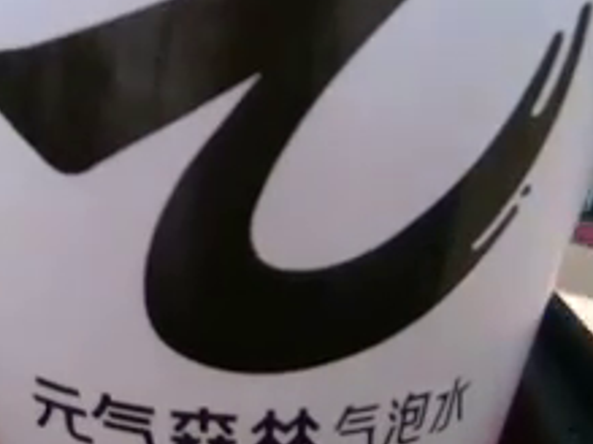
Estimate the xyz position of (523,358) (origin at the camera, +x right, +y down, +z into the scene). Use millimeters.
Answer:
(21, 13, 85)

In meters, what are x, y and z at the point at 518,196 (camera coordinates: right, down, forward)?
(0.016, -0.002, 0.067)

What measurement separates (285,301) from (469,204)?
0.015 meters

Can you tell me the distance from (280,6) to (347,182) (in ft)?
0.043

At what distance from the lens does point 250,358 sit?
6.7 centimetres

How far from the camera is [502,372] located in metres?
0.081

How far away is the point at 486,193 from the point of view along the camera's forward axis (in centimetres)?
6.5

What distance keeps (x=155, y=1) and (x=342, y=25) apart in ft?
0.037

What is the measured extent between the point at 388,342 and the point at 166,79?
2.7 cm

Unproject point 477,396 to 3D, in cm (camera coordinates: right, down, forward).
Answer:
(1.5, 1.5, 7.9)

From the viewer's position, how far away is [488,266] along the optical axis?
0.070 meters

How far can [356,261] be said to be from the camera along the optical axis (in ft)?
0.210

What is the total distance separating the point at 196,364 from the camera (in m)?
0.067

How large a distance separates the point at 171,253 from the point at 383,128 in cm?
1.7

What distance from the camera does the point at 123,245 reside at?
0.201 feet

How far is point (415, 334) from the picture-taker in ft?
0.229

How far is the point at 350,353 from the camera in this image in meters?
0.068
